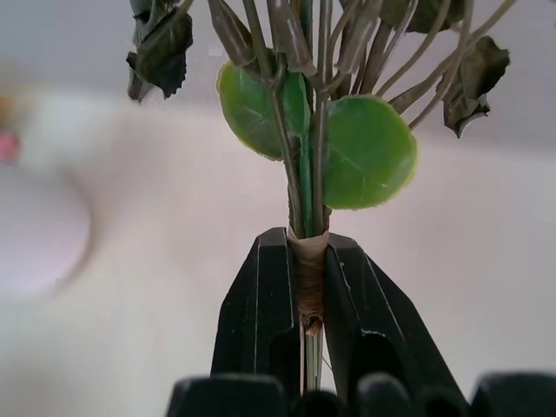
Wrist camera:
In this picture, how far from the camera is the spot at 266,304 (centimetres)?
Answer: About 6.5 centimetres
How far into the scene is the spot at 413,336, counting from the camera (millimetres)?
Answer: About 62 millimetres
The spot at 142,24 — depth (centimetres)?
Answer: About 9.0 centimetres
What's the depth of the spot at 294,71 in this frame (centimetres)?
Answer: About 7.0 centimetres
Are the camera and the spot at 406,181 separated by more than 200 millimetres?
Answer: No
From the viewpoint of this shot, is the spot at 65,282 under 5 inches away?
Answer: No
